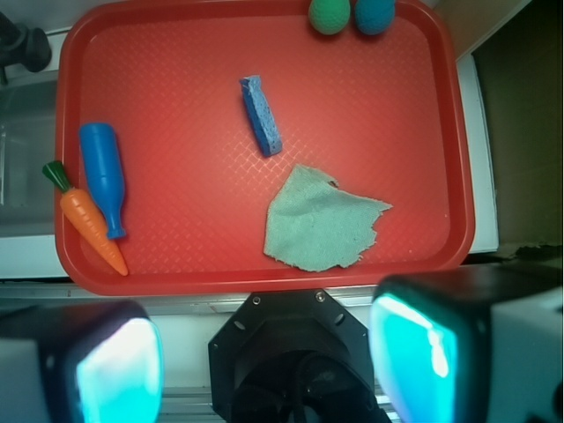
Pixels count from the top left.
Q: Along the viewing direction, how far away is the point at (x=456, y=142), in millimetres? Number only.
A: 284
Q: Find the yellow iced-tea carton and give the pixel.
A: no yellow iced-tea carton in view
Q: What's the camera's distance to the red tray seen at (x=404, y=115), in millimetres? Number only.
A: 294
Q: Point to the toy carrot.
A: (x=91, y=226)
